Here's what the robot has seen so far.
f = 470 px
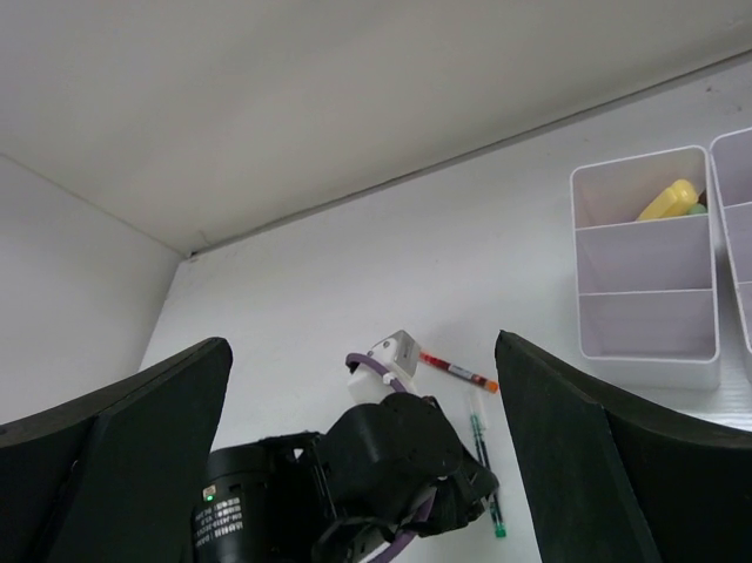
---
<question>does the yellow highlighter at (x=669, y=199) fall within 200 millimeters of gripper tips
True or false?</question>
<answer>False</answer>
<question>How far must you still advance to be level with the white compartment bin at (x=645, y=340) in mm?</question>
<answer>Approximately 142 millimeters</answer>
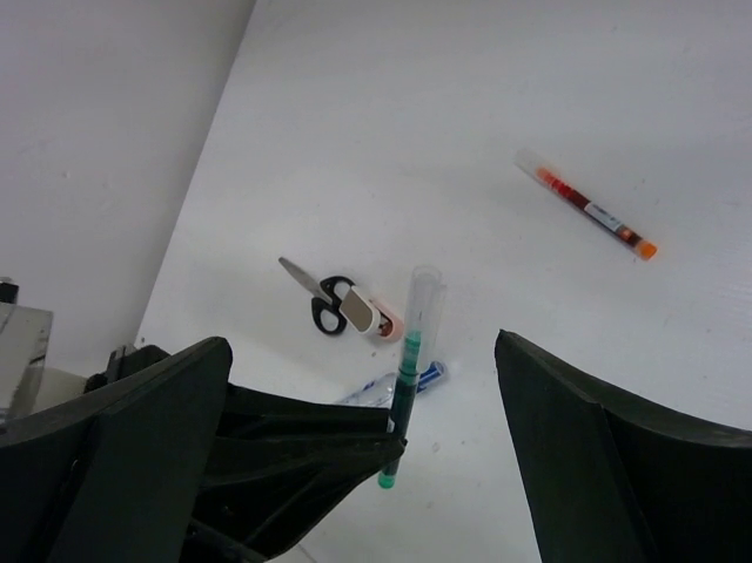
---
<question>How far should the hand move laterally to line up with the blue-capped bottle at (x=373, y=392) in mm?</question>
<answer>2 millimeters to the right</answer>
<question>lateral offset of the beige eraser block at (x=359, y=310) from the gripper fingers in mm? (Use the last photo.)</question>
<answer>12 millimeters to the left</answer>
